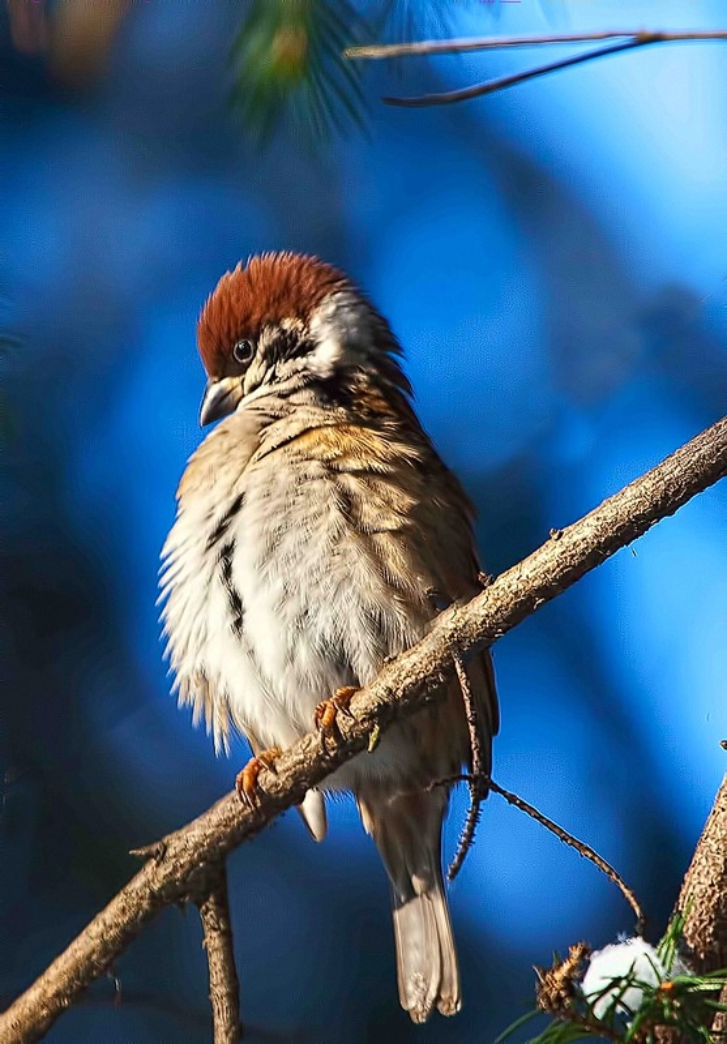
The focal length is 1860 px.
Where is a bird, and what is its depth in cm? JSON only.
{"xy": [328, 569], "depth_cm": 32.2}
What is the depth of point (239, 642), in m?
0.334
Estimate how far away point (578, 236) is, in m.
0.374
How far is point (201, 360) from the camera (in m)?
0.378
